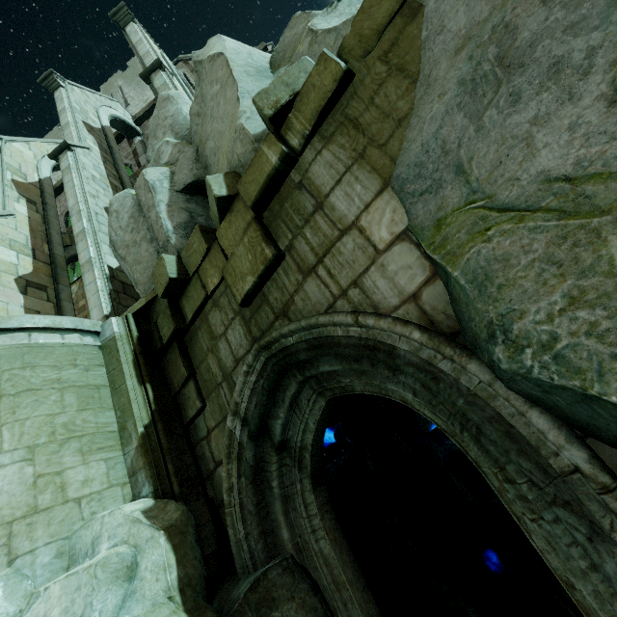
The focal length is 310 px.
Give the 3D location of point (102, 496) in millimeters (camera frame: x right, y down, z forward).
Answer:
(-2634, 2412, 3947)

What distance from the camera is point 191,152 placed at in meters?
6.51

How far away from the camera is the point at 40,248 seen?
1293cm

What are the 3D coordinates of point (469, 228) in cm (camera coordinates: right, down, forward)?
(118, -59, 225)

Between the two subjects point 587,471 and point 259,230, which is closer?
point 587,471

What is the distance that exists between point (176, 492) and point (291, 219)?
395 centimetres

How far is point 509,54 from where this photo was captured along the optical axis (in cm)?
214

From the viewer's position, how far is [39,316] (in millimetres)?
4824

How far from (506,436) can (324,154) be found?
3.20m

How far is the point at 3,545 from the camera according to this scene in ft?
10.5

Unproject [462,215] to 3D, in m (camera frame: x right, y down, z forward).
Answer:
(1.16, -0.70, 2.33)

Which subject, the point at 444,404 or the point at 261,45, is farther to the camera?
the point at 261,45

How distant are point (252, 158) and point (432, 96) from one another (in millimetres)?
2436

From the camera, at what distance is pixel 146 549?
11.3 feet

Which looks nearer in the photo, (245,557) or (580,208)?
(580,208)

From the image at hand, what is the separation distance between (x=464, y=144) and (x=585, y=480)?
2.45 m

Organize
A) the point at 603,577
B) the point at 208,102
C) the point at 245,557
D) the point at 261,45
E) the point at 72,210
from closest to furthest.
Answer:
the point at 603,577
the point at 245,557
the point at 208,102
the point at 72,210
the point at 261,45

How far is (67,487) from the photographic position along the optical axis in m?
3.78

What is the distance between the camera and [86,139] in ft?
41.4

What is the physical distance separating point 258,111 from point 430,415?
13.5 feet

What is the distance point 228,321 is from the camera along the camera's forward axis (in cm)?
455

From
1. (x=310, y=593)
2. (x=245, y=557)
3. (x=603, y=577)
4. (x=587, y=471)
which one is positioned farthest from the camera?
(x=245, y=557)

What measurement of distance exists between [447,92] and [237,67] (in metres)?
4.25
